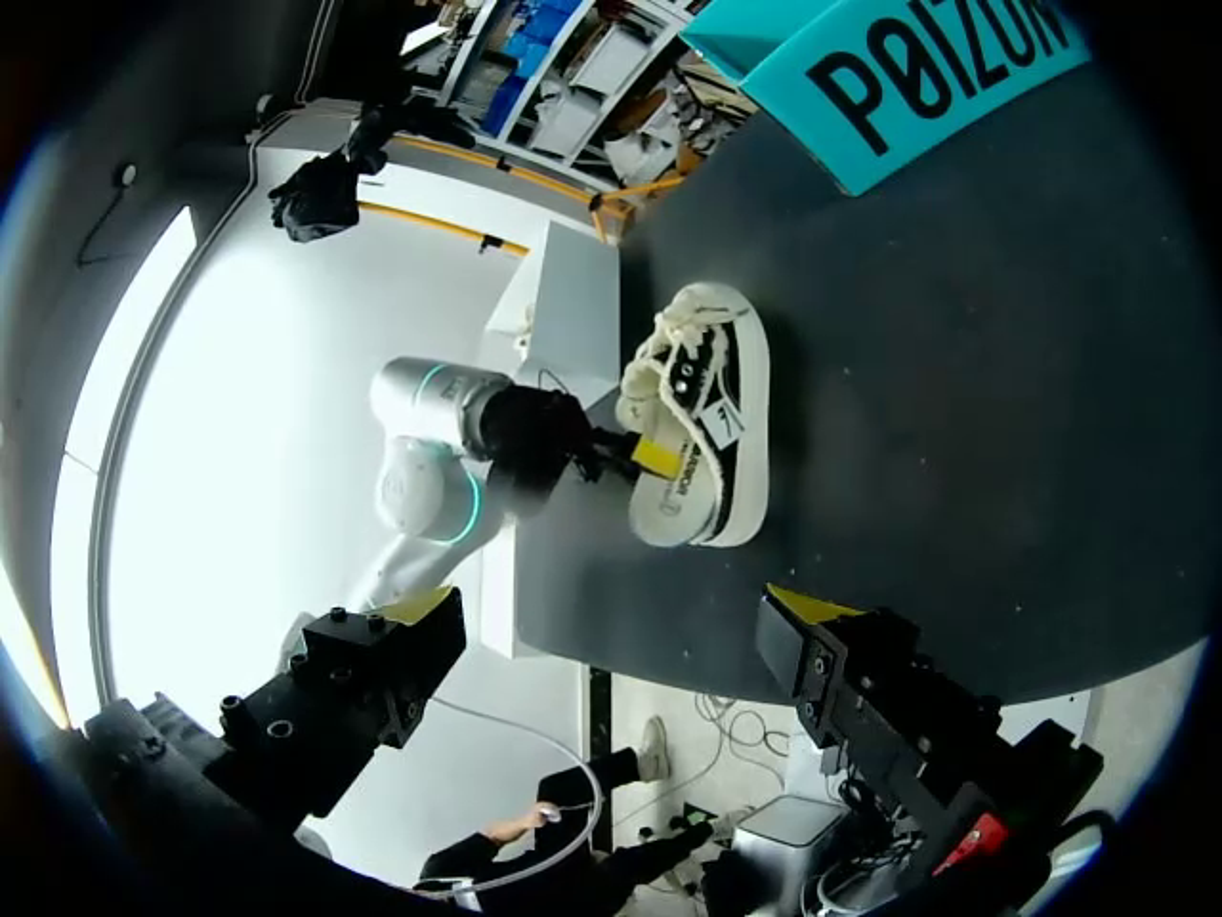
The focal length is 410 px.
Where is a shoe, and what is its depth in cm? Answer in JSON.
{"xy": [703, 434], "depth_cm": 29.2}
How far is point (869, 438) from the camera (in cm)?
24.3
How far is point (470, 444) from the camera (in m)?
0.382
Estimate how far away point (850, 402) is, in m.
0.261
